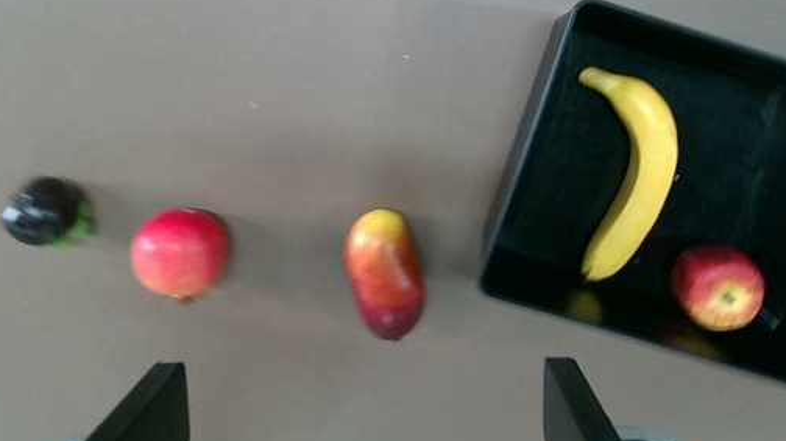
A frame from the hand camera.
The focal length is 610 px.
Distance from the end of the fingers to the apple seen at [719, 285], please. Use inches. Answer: 17.3in.
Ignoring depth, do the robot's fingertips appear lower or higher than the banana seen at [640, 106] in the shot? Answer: In the shot, the robot's fingertips appear lower than the banana seen at [640, 106].
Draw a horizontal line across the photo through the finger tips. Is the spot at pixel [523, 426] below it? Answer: Yes.
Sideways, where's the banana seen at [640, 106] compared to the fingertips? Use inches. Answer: Best guess: 8.0in to the right.
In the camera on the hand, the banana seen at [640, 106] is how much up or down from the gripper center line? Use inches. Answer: Around 2.5in up, I think.
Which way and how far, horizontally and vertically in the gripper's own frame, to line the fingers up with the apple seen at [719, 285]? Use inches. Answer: It's 10.7in to the right and 3.4in down in the gripper's frame.
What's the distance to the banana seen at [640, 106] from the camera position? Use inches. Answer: It's about 19.8in away.
